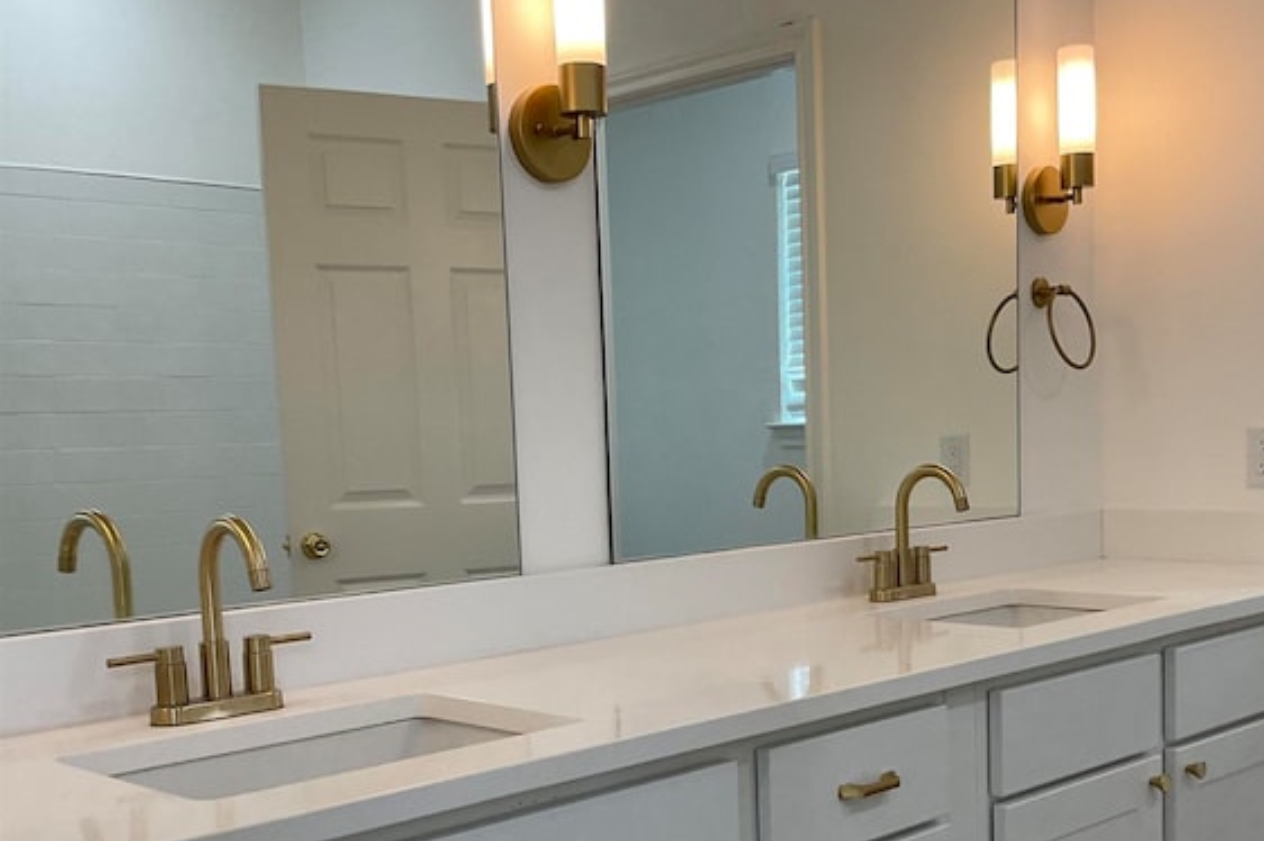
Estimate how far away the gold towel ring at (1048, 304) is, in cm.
289.3
